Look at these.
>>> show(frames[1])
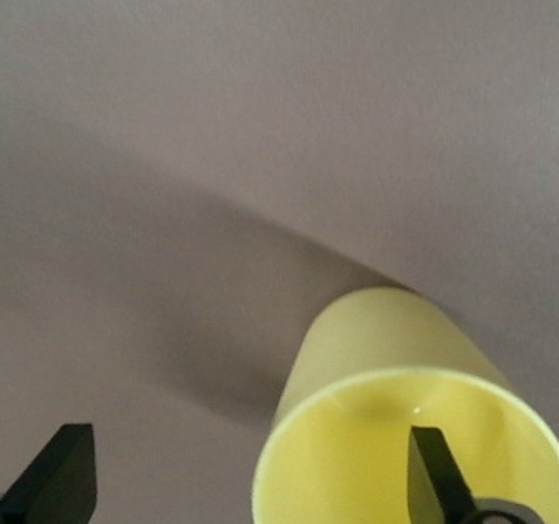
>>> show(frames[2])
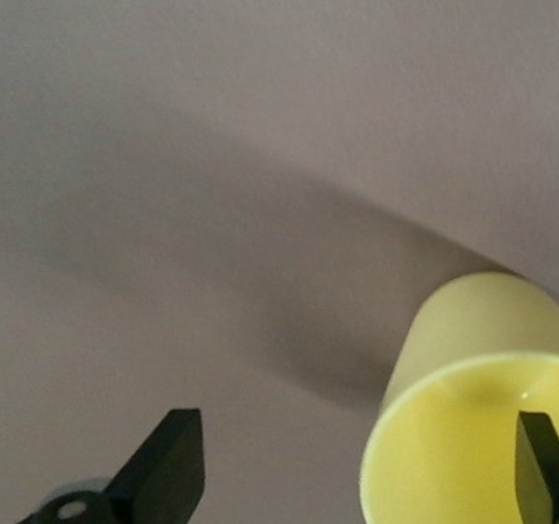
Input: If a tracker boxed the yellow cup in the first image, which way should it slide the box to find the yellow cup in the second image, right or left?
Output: right
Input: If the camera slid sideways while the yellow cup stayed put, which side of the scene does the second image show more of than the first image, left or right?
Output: left
